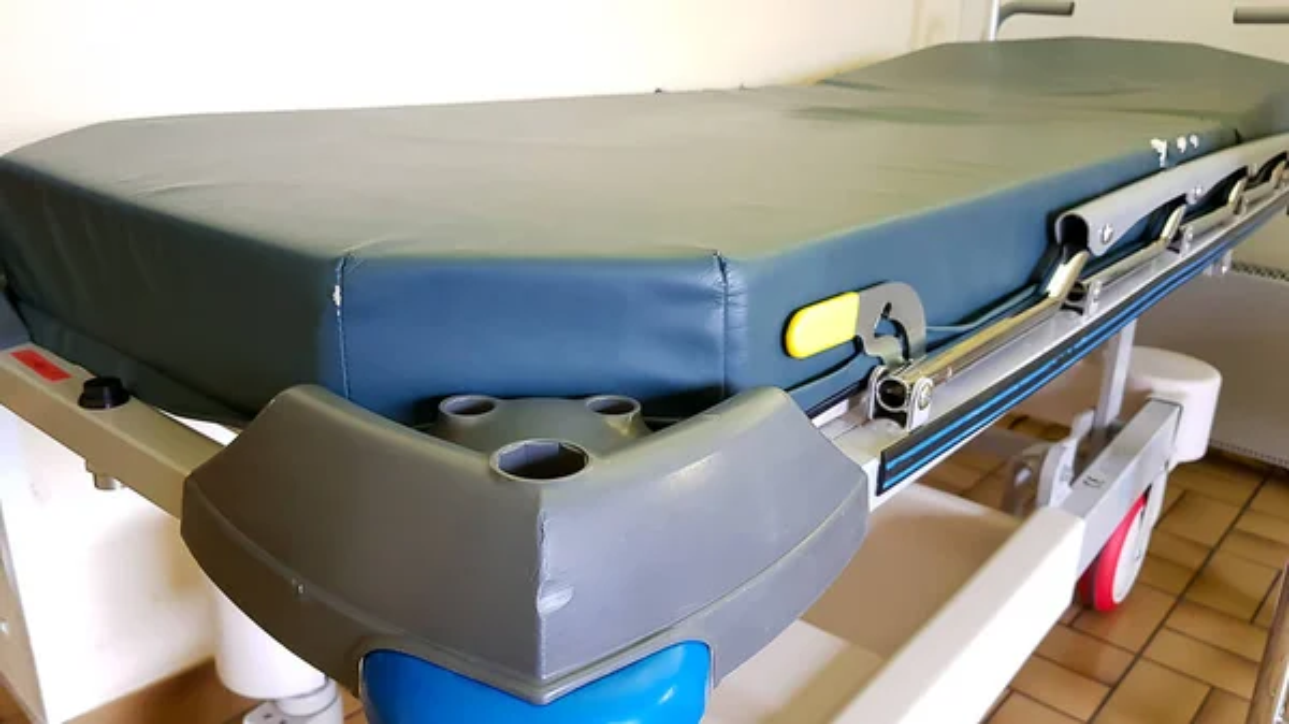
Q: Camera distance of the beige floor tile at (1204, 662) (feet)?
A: 6.8
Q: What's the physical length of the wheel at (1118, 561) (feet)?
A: 0.6
